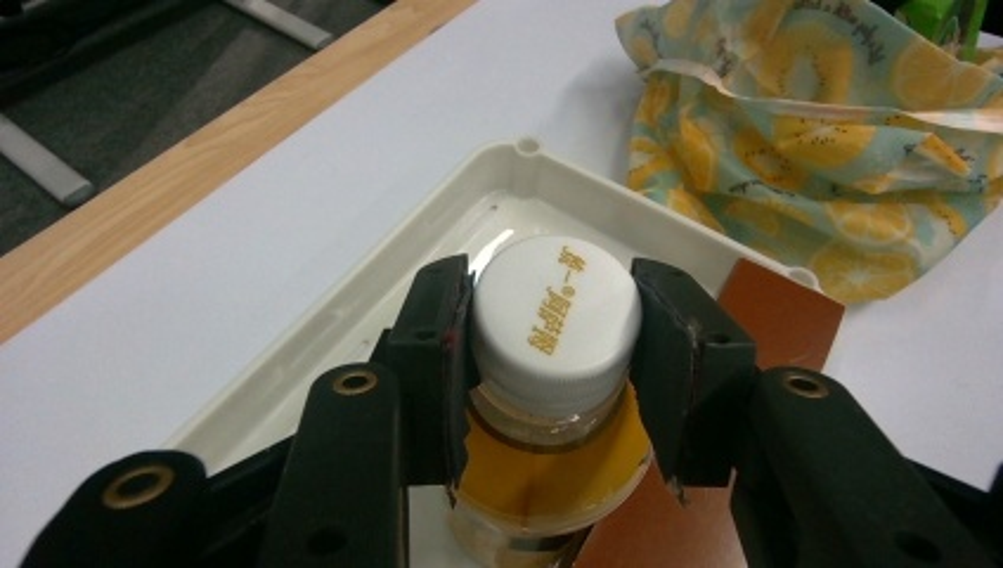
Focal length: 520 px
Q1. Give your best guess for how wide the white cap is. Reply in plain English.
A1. The breadth of the white cap is about 2.9 centimetres.

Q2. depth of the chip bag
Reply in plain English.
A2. The distance from the camera to the chip bag is 24.4 centimetres.

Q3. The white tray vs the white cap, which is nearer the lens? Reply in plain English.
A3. When the white tray and the white cap are compared by distance to the camera, the closer is the white cap.

